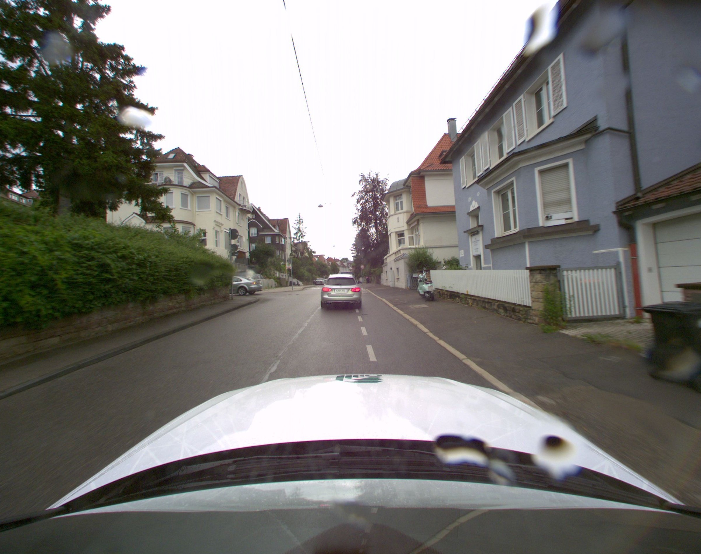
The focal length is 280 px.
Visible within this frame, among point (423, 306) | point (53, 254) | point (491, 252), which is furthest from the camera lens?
point (423, 306)

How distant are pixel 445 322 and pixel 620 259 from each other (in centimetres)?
416

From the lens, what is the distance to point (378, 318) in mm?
9197

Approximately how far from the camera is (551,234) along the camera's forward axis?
759 centimetres

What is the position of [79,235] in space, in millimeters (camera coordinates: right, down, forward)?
(-6026, -907, 6355)

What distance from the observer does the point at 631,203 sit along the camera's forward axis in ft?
19.8

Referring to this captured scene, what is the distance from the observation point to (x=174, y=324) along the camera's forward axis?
27.1 feet

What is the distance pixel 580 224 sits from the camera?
7230 mm

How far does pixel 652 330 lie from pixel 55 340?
33.7 feet

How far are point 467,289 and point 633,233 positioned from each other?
16.0 feet

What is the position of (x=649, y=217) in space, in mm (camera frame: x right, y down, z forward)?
(6465, -1276, 5956)

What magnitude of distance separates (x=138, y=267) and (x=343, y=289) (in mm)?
6657

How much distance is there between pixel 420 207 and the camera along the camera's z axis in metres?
21.3

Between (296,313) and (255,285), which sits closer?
(296,313)

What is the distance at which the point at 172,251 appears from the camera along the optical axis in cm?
979

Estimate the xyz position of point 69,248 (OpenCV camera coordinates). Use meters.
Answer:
(-5.93, -0.60, 6.03)

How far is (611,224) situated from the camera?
6539mm

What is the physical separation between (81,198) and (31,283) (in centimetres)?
760

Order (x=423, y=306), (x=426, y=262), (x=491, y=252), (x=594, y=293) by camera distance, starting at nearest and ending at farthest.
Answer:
1. (x=594, y=293)
2. (x=491, y=252)
3. (x=423, y=306)
4. (x=426, y=262)

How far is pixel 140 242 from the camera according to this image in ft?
27.2

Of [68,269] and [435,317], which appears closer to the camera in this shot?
[68,269]

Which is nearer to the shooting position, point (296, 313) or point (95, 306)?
point (95, 306)

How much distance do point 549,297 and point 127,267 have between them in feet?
33.7
